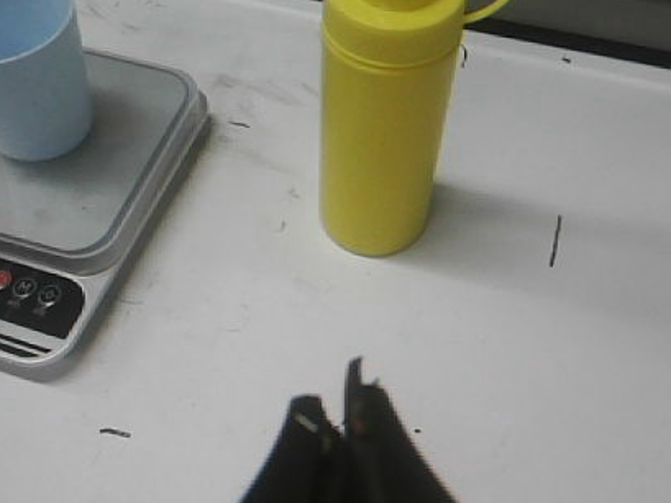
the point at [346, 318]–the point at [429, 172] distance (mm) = 90
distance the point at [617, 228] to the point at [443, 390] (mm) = 152
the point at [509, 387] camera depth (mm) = 415
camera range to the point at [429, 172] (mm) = 416
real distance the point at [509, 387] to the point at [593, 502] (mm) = 66
